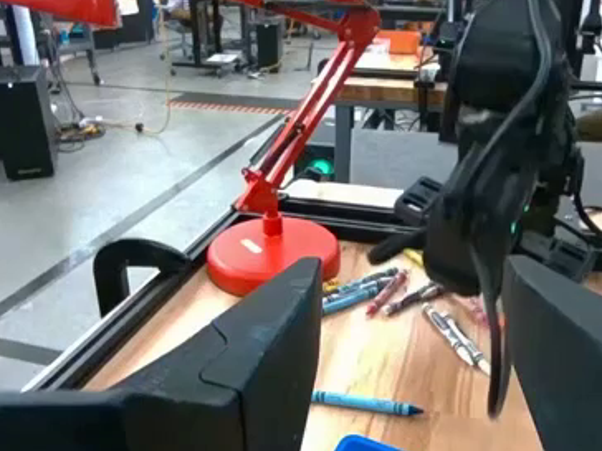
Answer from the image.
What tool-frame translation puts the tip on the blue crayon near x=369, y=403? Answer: 0.9 centimetres left, 23.9 centimetres down, 23.4 centimetres forward.
